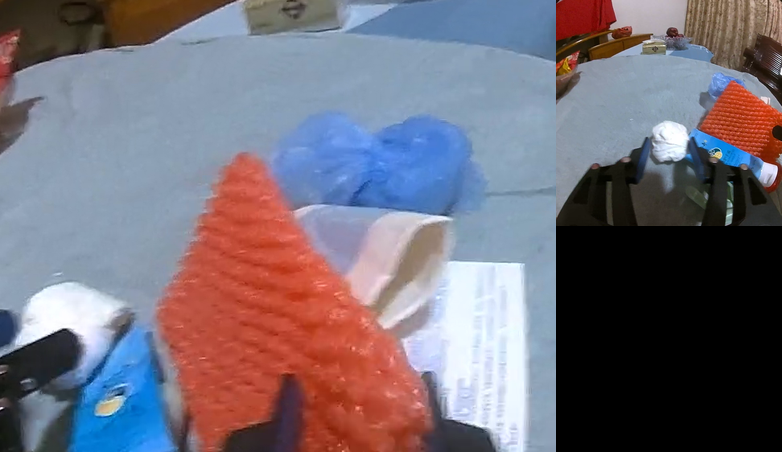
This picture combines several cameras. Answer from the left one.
distance camera point x=465, y=154
(A) 5.1 inches (B) 8.5 inches
(B) 8.5 inches
Along the viewing direction, how far away is point x=329, y=123?
(A) 9.2 inches (B) 15.6 inches
(A) 9.2 inches
Depth order question: does point x=339, y=100 come after point x=21, y=296 going away from the camera?
(A) Yes (B) No
(A) Yes
Need depth of point x=279, y=379 from the camera.
(A) 4.9 inches (B) 7.0 inches (C) 3.4 inches (D) 2.4 inches
(A) 4.9 inches
How much distance separates the camera from point x=522, y=417?
(A) 4.9 inches (B) 2.8 inches
(A) 4.9 inches
Looking at this photo, what's the depth of point x=85, y=195?
(A) 8.9 inches (B) 24.9 inches (C) 14.9 inches (D) 41.6 inches
(C) 14.9 inches
